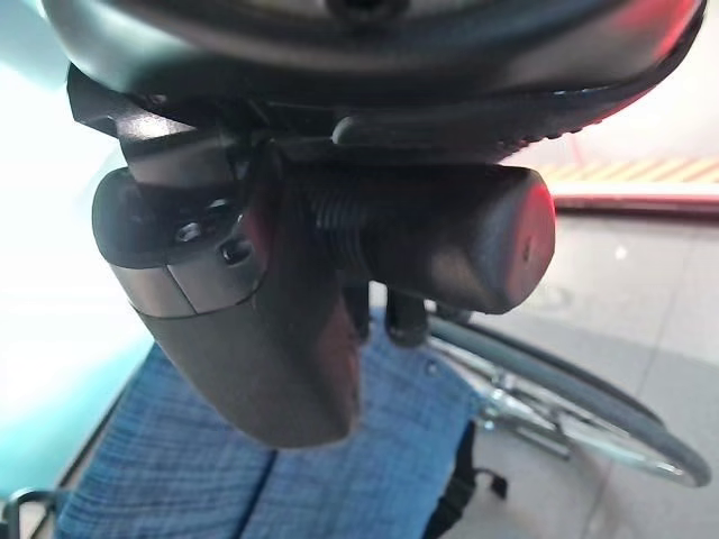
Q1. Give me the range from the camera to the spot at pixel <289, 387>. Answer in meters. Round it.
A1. ~0.08 meters

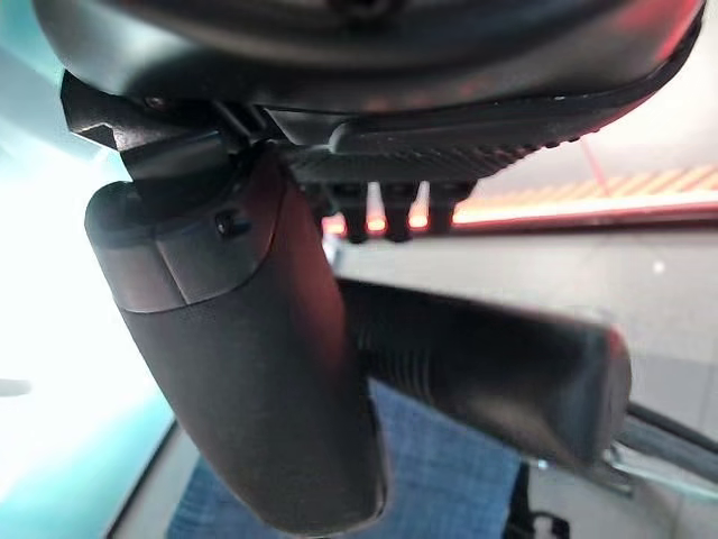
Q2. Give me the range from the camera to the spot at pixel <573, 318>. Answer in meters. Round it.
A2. ~0.08 meters

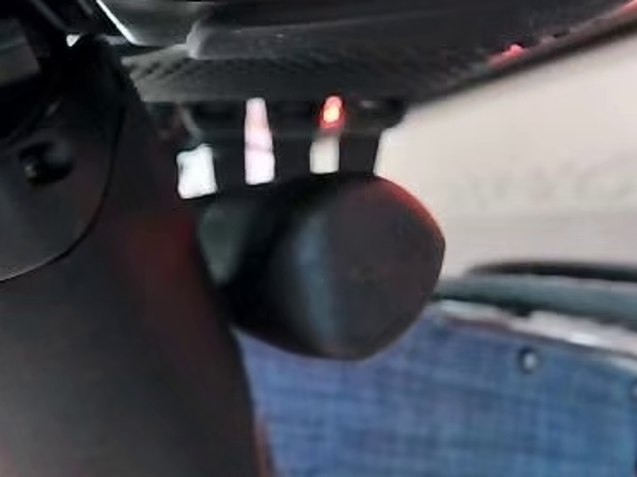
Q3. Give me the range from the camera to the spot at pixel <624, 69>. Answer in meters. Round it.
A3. ~0.85 meters

